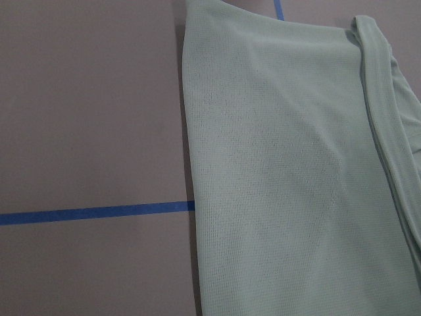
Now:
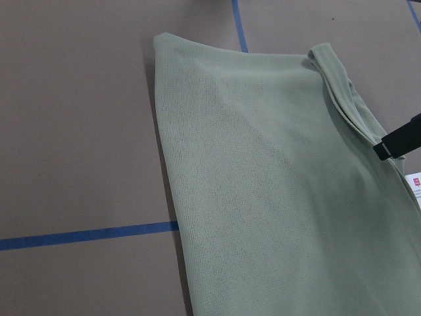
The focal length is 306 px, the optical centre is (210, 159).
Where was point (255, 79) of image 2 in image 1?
[290, 48]
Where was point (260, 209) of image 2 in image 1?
[283, 184]
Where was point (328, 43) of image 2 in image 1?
[372, 16]
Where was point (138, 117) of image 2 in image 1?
[163, 77]
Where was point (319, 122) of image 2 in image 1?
[354, 99]
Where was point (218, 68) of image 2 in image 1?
[250, 33]
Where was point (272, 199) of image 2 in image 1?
[296, 174]
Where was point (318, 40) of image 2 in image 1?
[361, 12]
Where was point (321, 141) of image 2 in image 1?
[355, 120]
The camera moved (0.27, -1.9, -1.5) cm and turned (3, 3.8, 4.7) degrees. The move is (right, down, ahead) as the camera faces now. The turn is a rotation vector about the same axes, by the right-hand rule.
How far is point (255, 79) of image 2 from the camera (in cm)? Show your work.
Same point in image 1: (290, 48)
Lens distortion: small
Without the rotation = (290, 48) rotated by (-3, -3.8, -4.7) degrees = (259, 62)
Shift in y = 62 - 79 = -17 px
Pixels from centre = 62 - 159 = -97 px
Depth = (focal length * move down - pixels from centre * move ahead) / shift = (306 * (-1.9) - (-97) * (-1.5)) / (-17) = (-581.4 - 145.5) / (-17) = -726.9 / (-17) = 42.8 cm
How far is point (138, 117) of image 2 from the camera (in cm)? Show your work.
Same point in image 1: (163, 77)
Lens distortion: small
Without the rotation = (163, 77) rotated by (-3, -3.8, -4.7) degrees = (137, 98)
Shift in y = 98 - 117 = -19 px
Pixels from centre = 98 - 159 = -61 px
Depth = (focal length * move down - pixels from centre * move ahead) / shift = (306 * (-1.9) - (-61) * (-1.5)) / (-19) = (-581.4 - 91.5) / (-19) = -672.9 / (-19) = 35.4 cm
